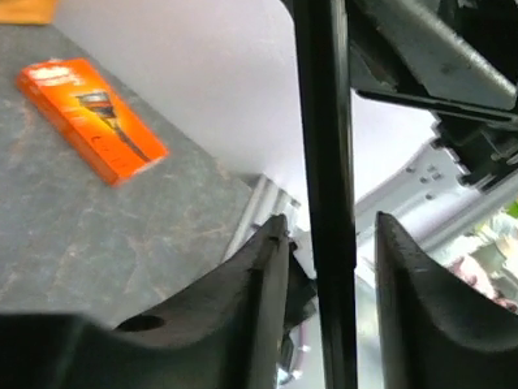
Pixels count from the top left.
Along the camera's depth axis, is the shaft farther or closer than the orange box at (93, 117)? Answer: Closer
Which horizontal direction in the frame leads the shaft to the orange box at (93, 117)? Answer: Left
